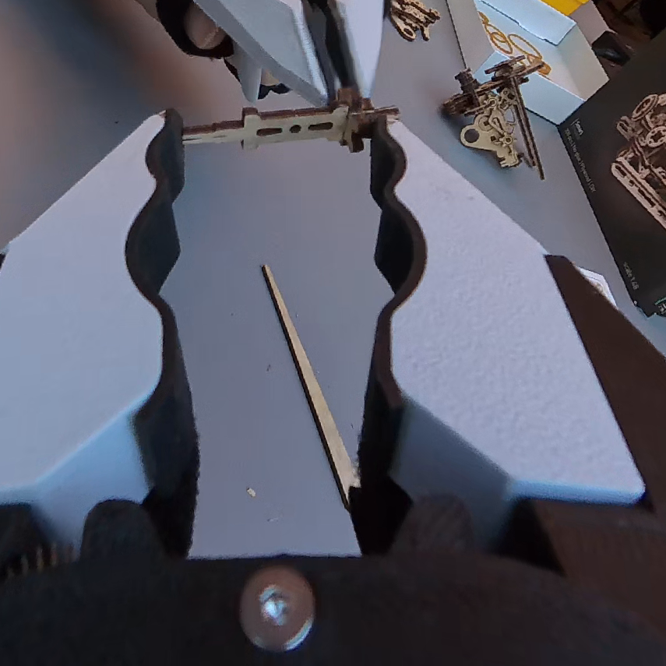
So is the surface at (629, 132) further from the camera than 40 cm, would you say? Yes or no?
Yes
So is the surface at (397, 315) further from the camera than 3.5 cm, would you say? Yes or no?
Yes
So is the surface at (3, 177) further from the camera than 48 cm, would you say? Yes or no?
No
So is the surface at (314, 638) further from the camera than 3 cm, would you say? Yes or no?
Yes
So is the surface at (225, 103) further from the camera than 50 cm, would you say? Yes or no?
No
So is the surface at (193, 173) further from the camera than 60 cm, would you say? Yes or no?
No
